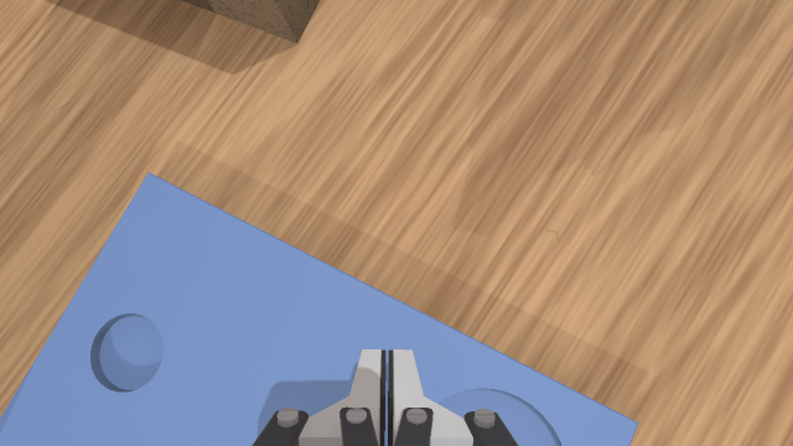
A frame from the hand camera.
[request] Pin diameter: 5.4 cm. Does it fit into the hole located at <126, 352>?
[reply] no
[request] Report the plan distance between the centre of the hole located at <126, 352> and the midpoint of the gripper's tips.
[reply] 9.8 cm
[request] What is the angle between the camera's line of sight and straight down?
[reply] 12°
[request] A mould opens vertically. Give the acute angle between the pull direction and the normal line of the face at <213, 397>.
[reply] 0°
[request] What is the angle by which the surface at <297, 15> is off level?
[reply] 90°
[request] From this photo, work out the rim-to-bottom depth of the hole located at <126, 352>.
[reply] 0.5 cm
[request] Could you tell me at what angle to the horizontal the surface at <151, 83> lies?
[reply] 0°
